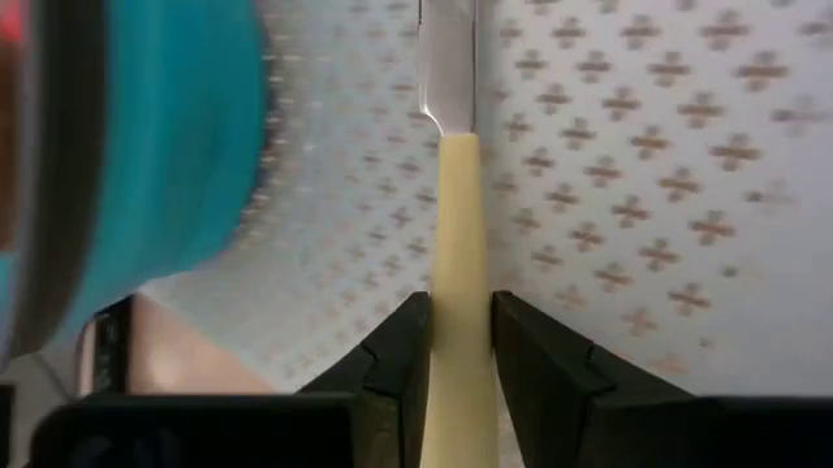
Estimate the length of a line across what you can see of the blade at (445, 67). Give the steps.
Physical size ≈ 1.4 cm
Edges: (419, 67), (474, 67)
Size in pixels = 474 - 419 = 55 px
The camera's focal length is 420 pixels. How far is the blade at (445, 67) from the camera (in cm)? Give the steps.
Depth = focal length × physical size / size in pixels = 420 × 1.4 / 55 = 10.7 cm
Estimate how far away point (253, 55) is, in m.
0.14
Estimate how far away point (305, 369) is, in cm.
15.5
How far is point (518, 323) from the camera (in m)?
0.08
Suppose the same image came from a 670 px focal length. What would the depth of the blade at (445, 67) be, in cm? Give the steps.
Depth = focal length × physical size / size in pixels = 670 × 1.4 / 55 = 17.1 cm
